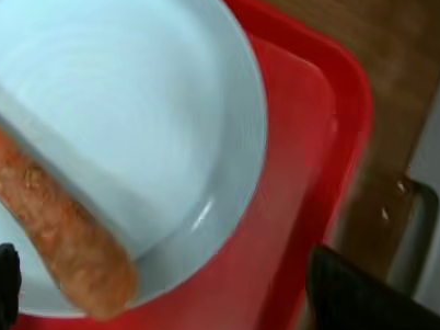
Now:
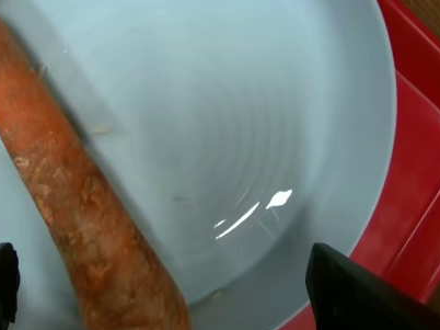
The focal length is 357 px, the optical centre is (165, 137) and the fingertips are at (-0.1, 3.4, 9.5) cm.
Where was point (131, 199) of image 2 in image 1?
[72, 182]
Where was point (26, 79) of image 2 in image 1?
out of view
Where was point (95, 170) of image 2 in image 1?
[34, 165]
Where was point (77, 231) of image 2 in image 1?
[27, 209]
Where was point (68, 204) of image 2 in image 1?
[16, 191]
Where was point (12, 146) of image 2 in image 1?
out of view
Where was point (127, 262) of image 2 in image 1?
[68, 225]
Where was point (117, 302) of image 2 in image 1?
[66, 254]
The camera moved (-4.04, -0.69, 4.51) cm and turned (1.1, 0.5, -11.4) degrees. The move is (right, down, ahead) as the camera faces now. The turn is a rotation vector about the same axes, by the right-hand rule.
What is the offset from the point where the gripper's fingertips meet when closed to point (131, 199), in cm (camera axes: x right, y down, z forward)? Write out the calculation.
Match in image 1: (72, 182)
Lens distortion: small
Corrected for the turn = (72, 182) rotated by (-1.1, -0.5, 11.4) degrees = (61, 169)
Disparity in x = 61 - 131 = -70 px
Pixels from centre = 61 - 165 = -104 px
Depth = (focal length * move right - pixels from centre * move ahead) / disparity = (357 * (-4.04) - (-104) * 4.51) / (-70) = (-1442.28 - (-469.04)) / (-70) = -973.24 / (-70) = 13.9 cm
Right of the camera = (x - centre x) * depth / focal length = (131 - 165) * 13.9 / 357 = -1.3 cm
Down from the camera = (y - centre y) * depth / focal length = (199 - 137) * 13.9 / 357 = 2.4 cm
From the fingertips = (right, down, depth) - fingertips = (-1.3, 2.4, 13.9) - (-0.1, 3.4, 9.5) = (-1.2, -1.0, 4.4) cm
Between the fingers? no
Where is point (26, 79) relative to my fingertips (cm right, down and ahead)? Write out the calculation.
Match in image 1: out of view, so can't triangulate
Depth ≈ 10.8 cm
Right of the camera = (x - centre x) * depth / focal length = (26 - 165) * 10.8 / 357 = -4.2 cm
Down from the camera = (y - centre y) * depth / focal length = (79 - 137) * 10.8 / 357 = -1.8 cm
From the fingertips = (right, down, depth) - fingertips = (-4.2, -1.8, 10.8) - (-0.1, 3.4, 9.5) = (-4.1, -5.2, 1.3) cm
Between the fingers? no
